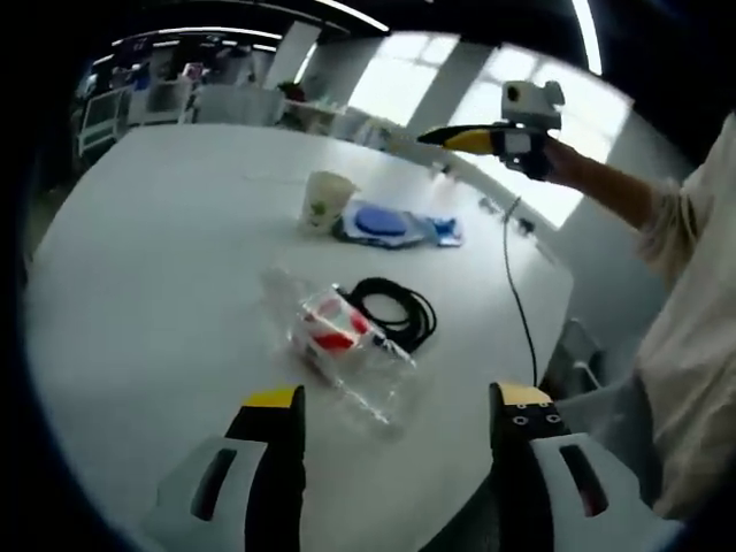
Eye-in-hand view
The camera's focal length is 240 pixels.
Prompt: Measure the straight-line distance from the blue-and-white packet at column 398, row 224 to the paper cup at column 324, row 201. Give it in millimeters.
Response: roughly 187 millimeters

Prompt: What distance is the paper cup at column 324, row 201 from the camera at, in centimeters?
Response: roughly 31.5 centimeters

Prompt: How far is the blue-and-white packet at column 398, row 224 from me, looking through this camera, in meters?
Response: roughly 0.470 meters

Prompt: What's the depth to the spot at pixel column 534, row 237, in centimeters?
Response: roughly 156.5 centimeters

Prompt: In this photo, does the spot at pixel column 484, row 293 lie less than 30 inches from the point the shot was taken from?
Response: yes

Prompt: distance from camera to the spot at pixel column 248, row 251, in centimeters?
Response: roughly 26.2 centimeters

